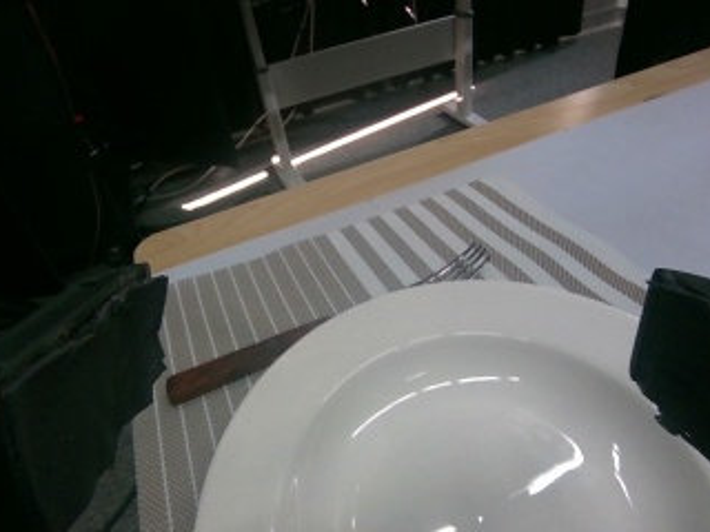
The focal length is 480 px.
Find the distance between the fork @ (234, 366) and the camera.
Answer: About 10.5 in.
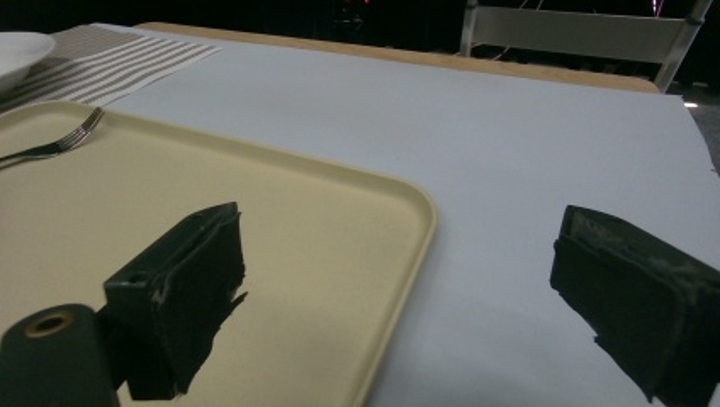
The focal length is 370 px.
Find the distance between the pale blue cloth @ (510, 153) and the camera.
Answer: About 10.6 in.
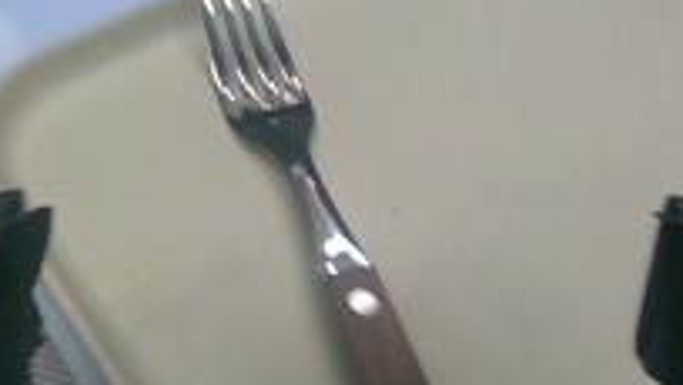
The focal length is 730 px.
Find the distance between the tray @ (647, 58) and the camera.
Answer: About 9.1 in.
